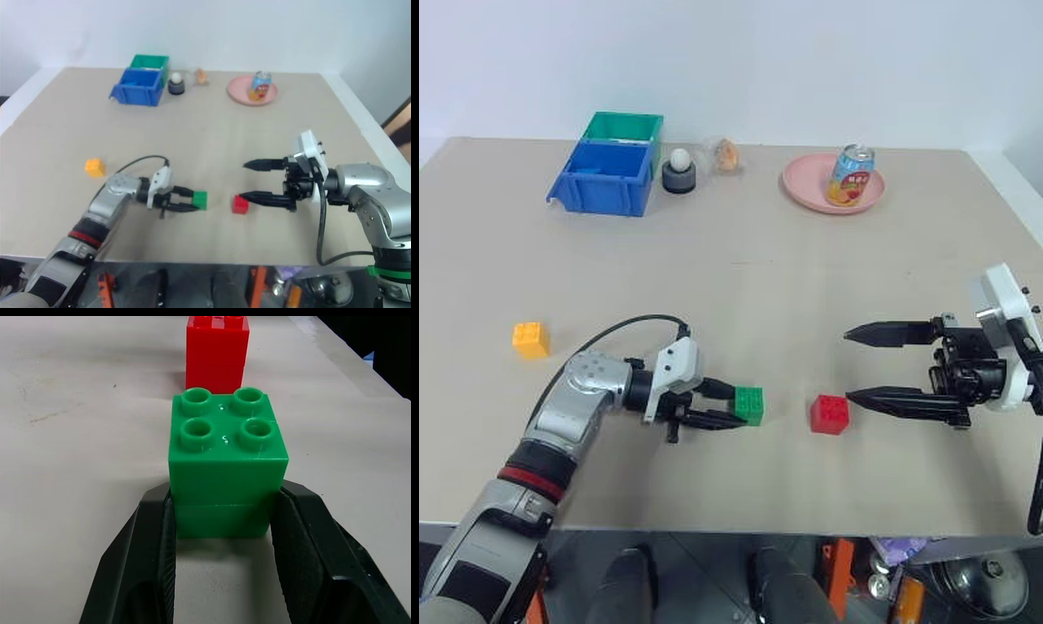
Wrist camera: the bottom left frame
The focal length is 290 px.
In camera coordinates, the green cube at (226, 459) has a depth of 0.078 metres.
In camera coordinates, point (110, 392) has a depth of 0.158 metres.
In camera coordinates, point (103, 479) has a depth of 0.110 metres.
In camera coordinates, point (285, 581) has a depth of 0.088 metres.
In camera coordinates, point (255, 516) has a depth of 0.096 metres.
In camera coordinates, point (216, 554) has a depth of 0.089 metres.
